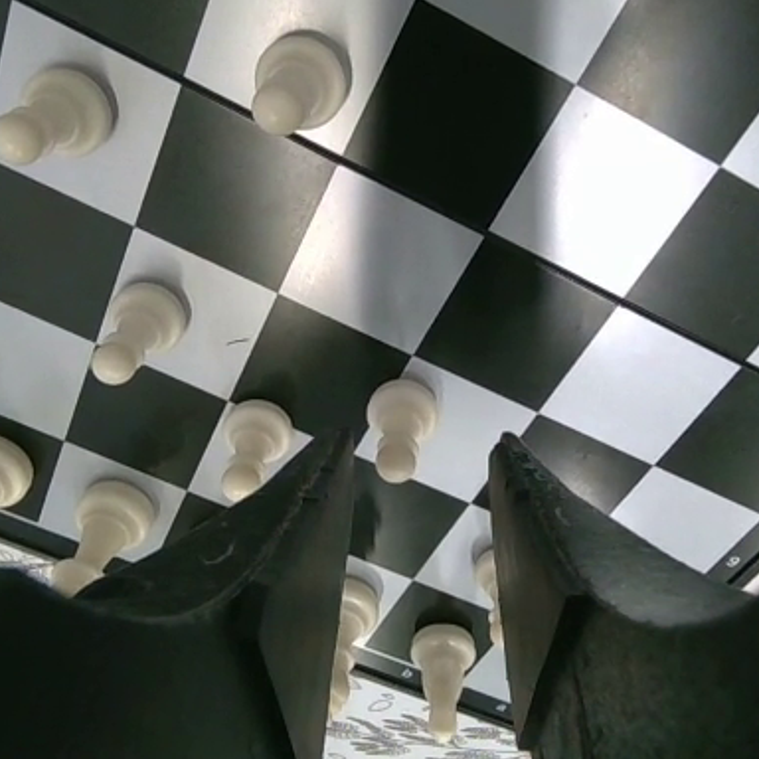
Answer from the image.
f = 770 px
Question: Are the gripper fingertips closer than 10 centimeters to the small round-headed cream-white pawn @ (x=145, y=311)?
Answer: Yes

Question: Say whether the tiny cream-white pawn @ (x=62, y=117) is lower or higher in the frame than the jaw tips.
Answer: In the frame, the tiny cream-white pawn @ (x=62, y=117) appears higher than the jaw tips.

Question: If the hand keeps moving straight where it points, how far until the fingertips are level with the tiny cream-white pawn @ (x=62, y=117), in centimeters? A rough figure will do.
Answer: Still 3 centimeters.

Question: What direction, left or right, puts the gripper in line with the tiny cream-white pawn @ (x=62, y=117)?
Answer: It's left for the tiny cream-white pawn @ (x=62, y=117).

